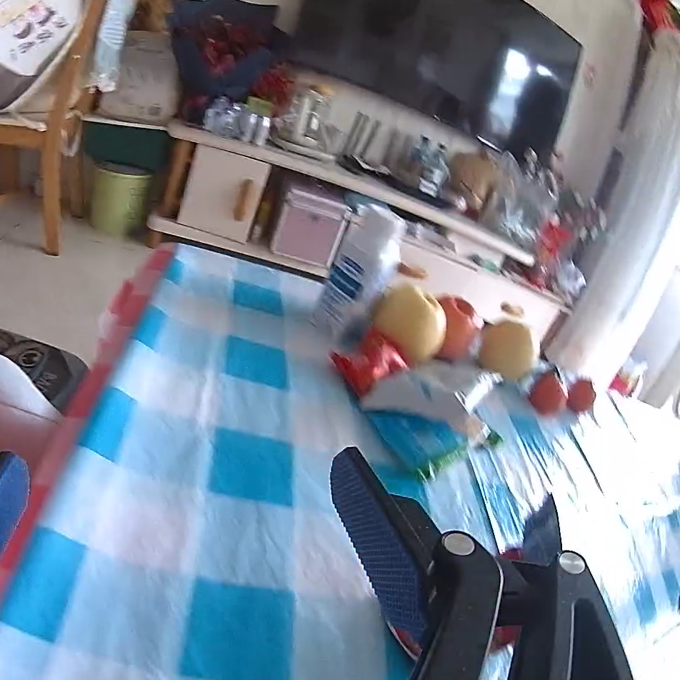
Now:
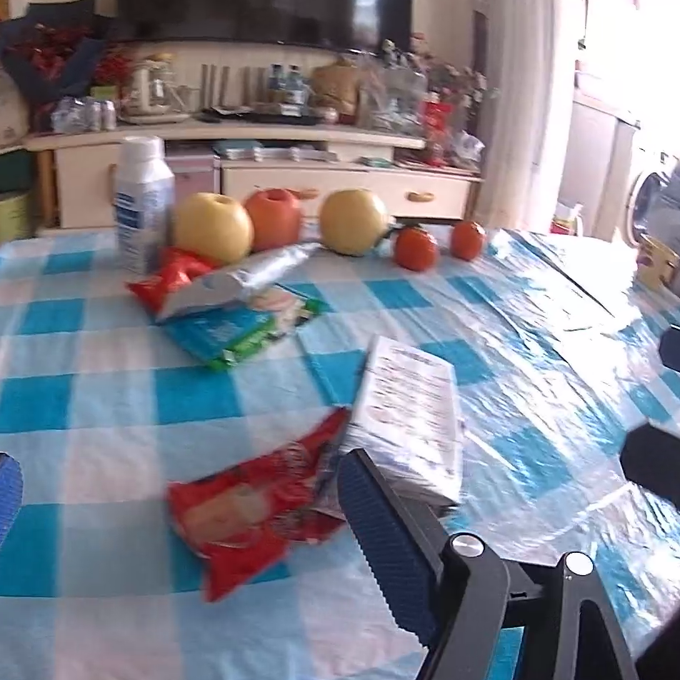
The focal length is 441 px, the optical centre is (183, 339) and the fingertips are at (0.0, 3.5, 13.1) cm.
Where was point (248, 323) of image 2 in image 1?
[448, 441]
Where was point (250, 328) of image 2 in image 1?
[449, 446]
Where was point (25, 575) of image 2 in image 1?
[260, 662]
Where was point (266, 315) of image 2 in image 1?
[462, 437]
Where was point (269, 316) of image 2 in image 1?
[464, 438]
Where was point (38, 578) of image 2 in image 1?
[273, 667]
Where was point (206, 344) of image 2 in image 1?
[410, 450]
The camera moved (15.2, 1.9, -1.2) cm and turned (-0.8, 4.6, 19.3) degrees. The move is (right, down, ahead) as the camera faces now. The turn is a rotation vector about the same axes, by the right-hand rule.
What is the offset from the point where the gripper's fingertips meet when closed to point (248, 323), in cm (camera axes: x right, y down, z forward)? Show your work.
In image 1: (448, 441)
Lens distortion: too large to triangulate
Estimated depth ≈ 32.3 cm
Right of the camera = (x - centre x) × depth / focal length = (248 - 183) × 32.3 / 441 = 4.8 cm
Down from the camera = (y - centre y) × depth / focal length = (323 - 339) × 32.3 / 441 = -1.2 cm
From the fingertips = (right, down, depth) - fingertips = (4.8, -1.2, 32.3) - (0.0, 3.5, 13.1) = (4.8, -4.7, 19.2) cm
Would closing now pinch that exact spot? no
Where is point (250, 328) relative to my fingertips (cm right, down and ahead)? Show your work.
In image 1: (449, 446)
Lens distortion: too large to triangulate
Estimated depth ≈ 32.0 cm
Right of the camera = (x - centre x) × depth / focal length = (250 - 183) × 32.0 / 441 = 4.9 cm
Down from the camera = (y - centre y) × depth / focal length = (328 - 339) × 32.0 / 441 = -0.8 cm
From the fingertips = (right, down, depth) - fingertips = (4.9, -0.8, 32.0) - (0.0, 3.5, 13.1) = (4.9, -4.3, 18.9) cm
Would closing now pinch that exact spot? no
